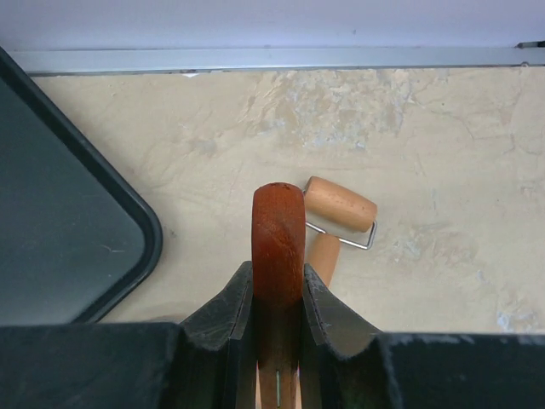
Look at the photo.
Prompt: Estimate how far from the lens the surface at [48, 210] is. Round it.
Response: about 29 cm

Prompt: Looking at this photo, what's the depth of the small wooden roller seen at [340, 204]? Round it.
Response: about 29 cm

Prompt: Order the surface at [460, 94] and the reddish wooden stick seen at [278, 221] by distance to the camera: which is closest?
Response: the reddish wooden stick seen at [278, 221]

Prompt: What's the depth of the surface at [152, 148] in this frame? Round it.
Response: about 31 cm

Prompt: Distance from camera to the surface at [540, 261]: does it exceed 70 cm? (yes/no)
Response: no

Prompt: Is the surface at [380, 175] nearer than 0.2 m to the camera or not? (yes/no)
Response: no

